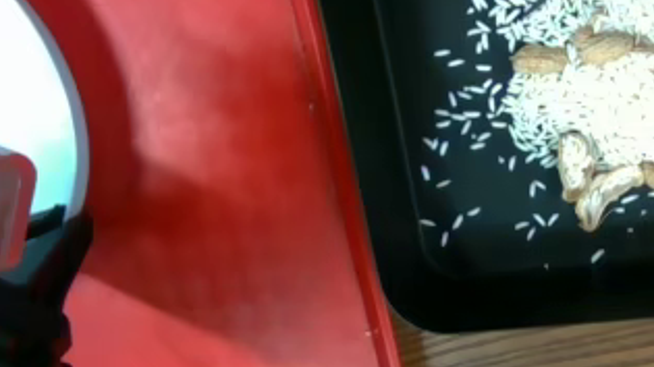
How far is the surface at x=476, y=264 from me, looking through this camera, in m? Maybe 0.291 m.
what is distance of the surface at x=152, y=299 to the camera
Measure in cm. Close to 35.5 cm.
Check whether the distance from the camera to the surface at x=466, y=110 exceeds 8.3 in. yes
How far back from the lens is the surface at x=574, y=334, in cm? Roughly 28.5 cm.
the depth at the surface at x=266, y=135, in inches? Its depth is about 12.2 in.
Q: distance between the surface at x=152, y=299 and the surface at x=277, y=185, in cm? approx 9.5 cm
